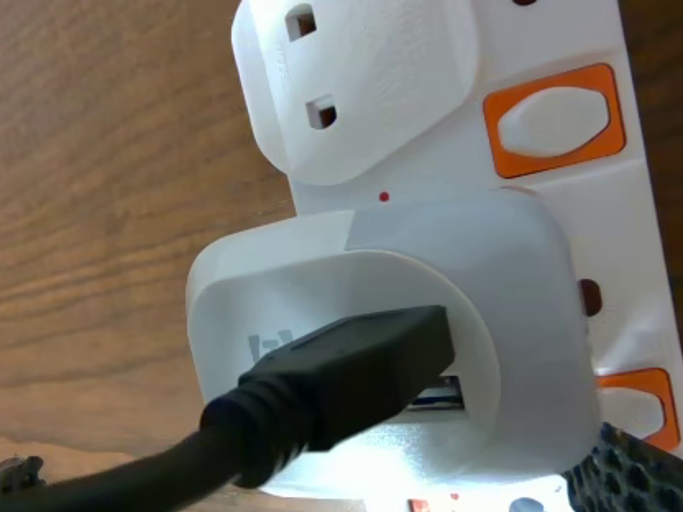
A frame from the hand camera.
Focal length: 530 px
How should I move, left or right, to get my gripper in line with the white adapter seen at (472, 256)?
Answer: Easy: right.
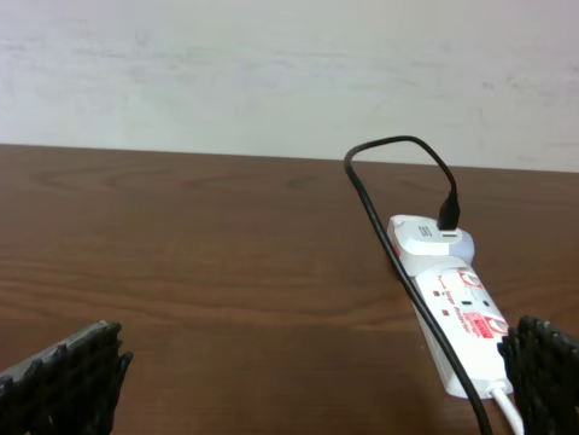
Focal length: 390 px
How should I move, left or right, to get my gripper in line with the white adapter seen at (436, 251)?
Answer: Easy: right.
